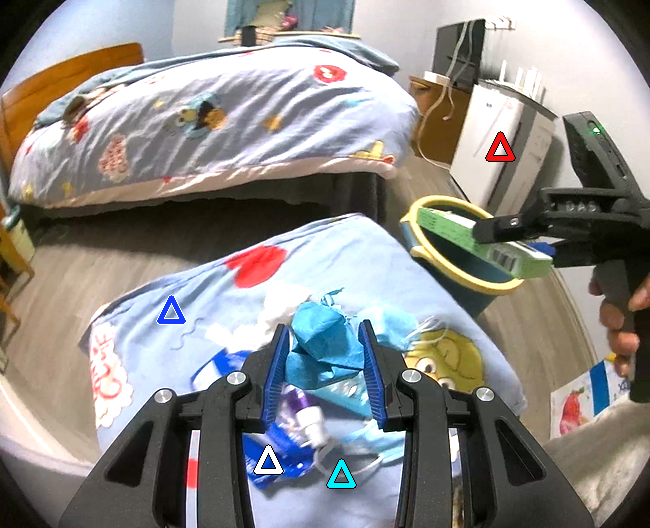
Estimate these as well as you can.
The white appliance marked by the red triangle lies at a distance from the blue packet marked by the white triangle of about 1.077 meters.
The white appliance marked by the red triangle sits 0.687 meters from the camera.
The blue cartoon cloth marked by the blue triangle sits 0.285 meters from the camera.
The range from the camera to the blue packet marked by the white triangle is 0.174 meters.
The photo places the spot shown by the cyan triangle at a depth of 0.184 meters.
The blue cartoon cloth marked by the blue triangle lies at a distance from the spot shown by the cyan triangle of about 0.283 meters.
